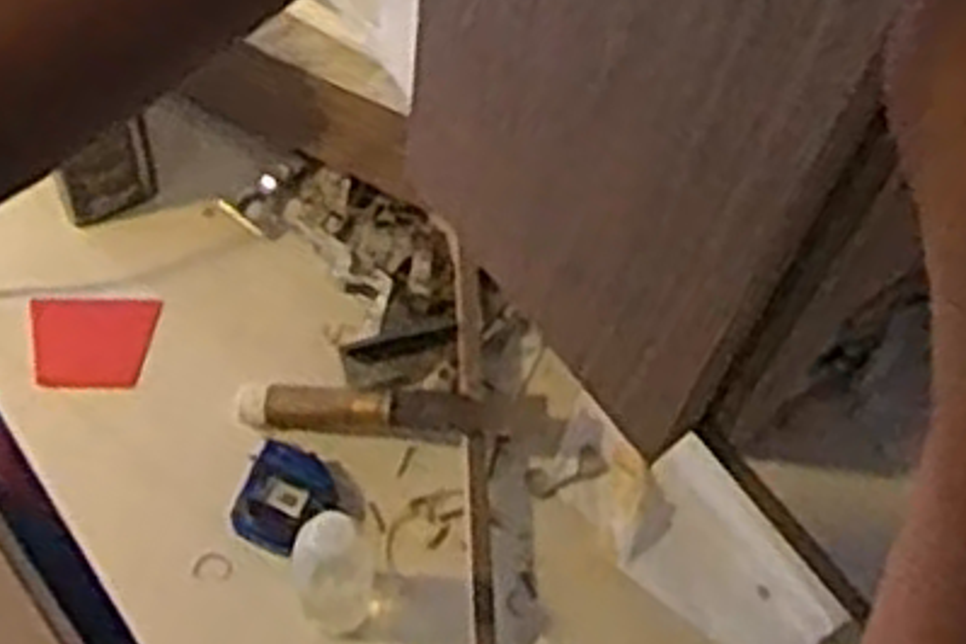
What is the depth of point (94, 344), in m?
1.203
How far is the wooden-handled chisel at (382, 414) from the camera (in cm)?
115.3
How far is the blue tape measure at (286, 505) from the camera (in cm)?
112.5
